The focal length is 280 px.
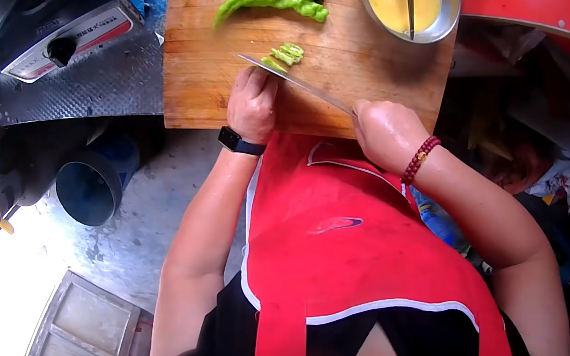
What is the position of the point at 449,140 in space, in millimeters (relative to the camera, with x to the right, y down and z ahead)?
(971, -239, 1453)

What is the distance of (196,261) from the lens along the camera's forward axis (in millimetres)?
329

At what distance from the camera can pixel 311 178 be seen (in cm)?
46.1

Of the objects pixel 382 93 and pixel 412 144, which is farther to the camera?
pixel 382 93

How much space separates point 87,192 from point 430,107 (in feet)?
4.15

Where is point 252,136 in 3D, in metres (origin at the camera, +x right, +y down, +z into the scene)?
(-0.045, -0.057, 0.385)

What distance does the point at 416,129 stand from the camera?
0.30 meters

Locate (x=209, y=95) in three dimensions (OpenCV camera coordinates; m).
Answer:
(-0.121, -0.133, 0.422)

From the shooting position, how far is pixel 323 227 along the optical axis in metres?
0.28

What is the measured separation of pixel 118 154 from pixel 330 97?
1026 mm

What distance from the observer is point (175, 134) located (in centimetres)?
121.4

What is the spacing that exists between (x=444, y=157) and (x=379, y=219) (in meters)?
0.10

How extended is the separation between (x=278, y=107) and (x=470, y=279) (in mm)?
366

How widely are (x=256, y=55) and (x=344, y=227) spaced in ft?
0.94

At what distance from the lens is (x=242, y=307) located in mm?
209

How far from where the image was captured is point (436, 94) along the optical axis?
0.43 metres

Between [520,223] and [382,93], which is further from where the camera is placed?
[382,93]

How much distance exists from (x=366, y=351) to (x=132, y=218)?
4.976 feet

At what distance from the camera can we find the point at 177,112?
1.426 feet

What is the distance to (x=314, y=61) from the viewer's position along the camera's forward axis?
406mm
